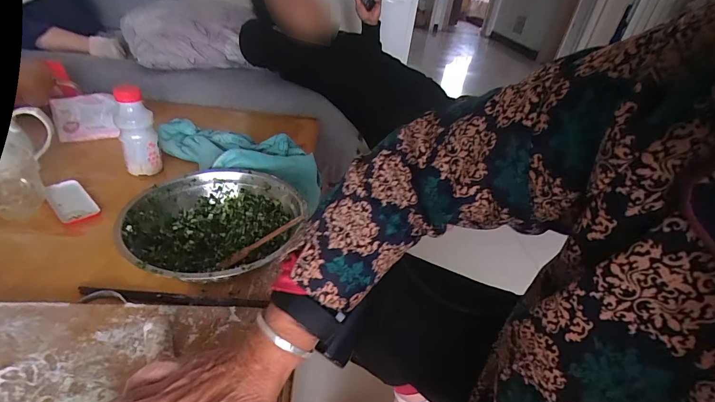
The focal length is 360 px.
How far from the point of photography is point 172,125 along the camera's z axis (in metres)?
0.749

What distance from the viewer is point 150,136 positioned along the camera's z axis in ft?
2.076

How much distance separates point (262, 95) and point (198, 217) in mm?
721

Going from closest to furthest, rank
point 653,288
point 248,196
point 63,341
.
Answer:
point 653,288 < point 63,341 < point 248,196

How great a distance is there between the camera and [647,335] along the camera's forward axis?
0.168 m

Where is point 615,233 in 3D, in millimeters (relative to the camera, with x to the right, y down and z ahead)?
(127, 16, 179)

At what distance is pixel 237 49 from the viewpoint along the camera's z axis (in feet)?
3.614

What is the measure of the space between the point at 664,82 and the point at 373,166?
193mm

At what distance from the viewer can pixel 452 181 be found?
25.8cm

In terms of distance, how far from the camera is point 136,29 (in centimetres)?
106.3

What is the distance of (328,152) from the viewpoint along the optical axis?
3.693 feet

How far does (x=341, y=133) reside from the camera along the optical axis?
3.839ft

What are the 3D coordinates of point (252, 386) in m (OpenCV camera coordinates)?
(-0.085, 0.150, 0.289)

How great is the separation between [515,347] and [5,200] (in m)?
0.692

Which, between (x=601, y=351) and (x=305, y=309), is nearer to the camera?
(x=601, y=351)

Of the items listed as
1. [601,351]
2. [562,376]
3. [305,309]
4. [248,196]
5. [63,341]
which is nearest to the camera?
[601,351]

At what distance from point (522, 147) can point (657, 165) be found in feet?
0.232

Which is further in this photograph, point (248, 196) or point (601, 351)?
point (248, 196)

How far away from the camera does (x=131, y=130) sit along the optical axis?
60.9 cm

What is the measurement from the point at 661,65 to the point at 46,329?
545 millimetres

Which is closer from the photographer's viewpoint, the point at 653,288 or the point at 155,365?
the point at 653,288

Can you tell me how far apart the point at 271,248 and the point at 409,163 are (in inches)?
11.66

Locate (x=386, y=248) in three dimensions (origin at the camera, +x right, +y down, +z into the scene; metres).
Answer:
(0.025, 0.041, 0.313)
